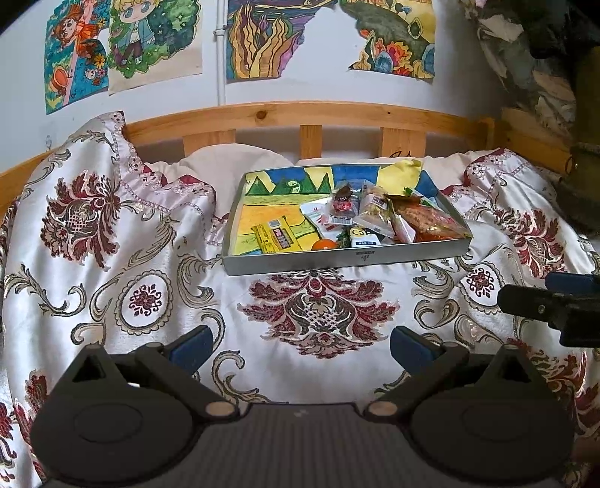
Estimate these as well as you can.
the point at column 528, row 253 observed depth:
0.317m
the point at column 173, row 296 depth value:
0.277m
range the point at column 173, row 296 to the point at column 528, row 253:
0.485m
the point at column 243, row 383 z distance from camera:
0.219m
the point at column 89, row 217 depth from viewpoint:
0.293m
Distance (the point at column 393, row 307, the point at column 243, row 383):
0.182m
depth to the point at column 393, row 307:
0.301m
